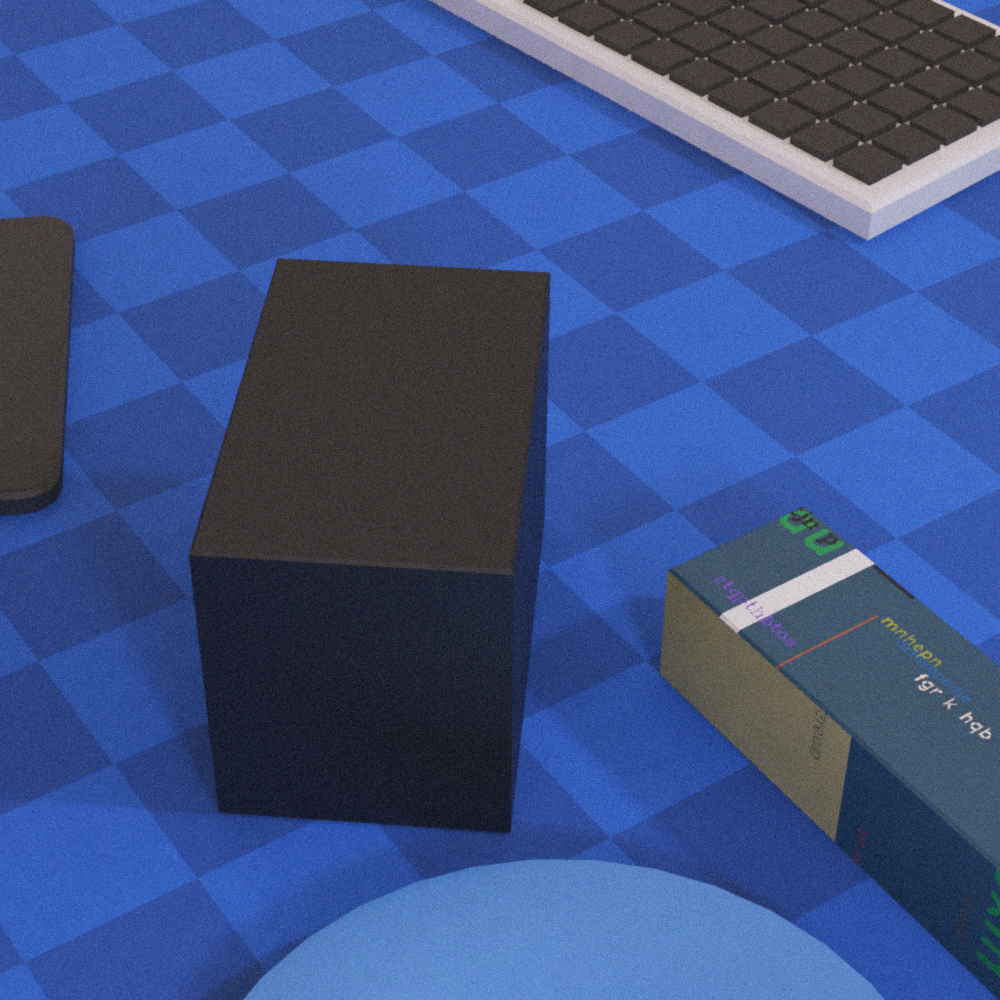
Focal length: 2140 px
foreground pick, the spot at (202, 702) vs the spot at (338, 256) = spot at (202, 702)
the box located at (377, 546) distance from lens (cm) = 45.1
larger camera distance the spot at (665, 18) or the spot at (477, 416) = spot at (665, 18)
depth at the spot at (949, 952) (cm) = 47.1
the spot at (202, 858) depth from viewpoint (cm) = 49.1
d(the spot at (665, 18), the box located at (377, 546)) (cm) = 38.0
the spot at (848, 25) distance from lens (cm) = 77.3
